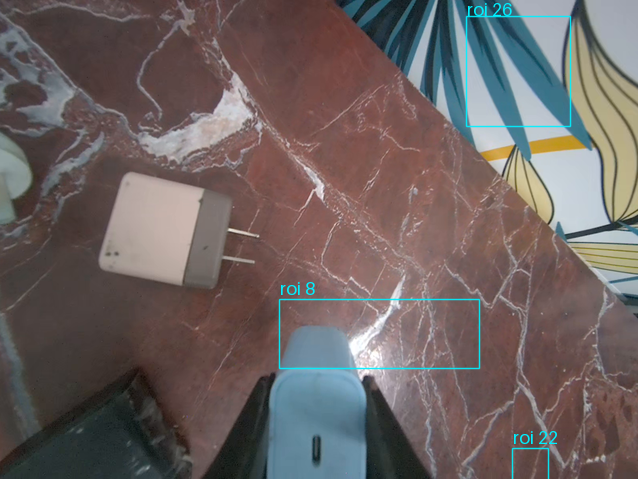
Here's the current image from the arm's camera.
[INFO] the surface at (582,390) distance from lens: 0.25m
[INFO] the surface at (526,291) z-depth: 0.23m
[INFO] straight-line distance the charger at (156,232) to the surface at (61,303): 0.06m
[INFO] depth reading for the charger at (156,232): 0.11m
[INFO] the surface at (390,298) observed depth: 0.18m
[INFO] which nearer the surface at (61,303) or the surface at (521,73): The surface at (61,303)
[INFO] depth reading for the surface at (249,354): 0.14m
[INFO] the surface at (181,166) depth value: 0.14m
